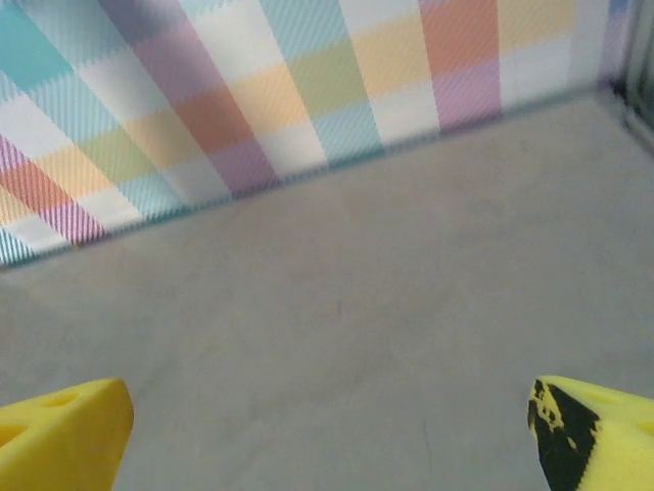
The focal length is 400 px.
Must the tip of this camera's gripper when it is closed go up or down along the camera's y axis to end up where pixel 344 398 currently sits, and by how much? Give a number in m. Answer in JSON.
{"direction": "down", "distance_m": 0.112}

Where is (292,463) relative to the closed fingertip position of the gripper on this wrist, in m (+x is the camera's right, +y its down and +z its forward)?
(-0.029, 0.165, 0.275)

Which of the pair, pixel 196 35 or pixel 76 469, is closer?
pixel 76 469

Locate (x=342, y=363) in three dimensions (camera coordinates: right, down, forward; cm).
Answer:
(2.1, 12.0, 41.3)

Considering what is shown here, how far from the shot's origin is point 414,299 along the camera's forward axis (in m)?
0.431

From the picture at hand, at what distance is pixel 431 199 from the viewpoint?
1.674 feet

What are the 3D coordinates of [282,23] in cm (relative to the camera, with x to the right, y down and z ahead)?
(-4.8, -27.1, 48.3)

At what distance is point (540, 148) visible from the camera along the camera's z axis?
0.501 m

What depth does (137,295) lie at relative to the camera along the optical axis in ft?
1.941

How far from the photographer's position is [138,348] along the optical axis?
524mm

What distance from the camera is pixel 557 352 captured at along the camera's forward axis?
35.0cm

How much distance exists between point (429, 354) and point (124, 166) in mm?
539

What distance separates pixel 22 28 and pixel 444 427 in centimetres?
64.3

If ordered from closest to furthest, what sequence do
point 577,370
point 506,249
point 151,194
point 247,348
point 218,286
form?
point 577,370 → point 506,249 → point 247,348 → point 218,286 → point 151,194

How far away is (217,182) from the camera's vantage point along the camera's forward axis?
2.166 ft

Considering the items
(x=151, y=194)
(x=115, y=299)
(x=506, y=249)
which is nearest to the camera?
(x=506, y=249)

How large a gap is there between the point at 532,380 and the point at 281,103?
1.479ft

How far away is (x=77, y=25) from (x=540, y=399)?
60.2 centimetres

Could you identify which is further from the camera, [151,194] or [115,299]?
[151,194]

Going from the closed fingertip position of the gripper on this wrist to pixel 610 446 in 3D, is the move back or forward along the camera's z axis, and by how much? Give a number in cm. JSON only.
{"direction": "back", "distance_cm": 2.5}

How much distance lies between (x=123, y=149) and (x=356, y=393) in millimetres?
499

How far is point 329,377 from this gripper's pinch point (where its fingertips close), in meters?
0.330

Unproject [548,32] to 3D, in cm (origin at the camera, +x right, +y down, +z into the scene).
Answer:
(28.3, -26.9, 49.8)

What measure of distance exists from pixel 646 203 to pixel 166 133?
1.986 feet

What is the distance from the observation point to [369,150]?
2.034ft

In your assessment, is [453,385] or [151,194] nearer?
[453,385]

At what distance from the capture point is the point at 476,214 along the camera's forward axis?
472 mm
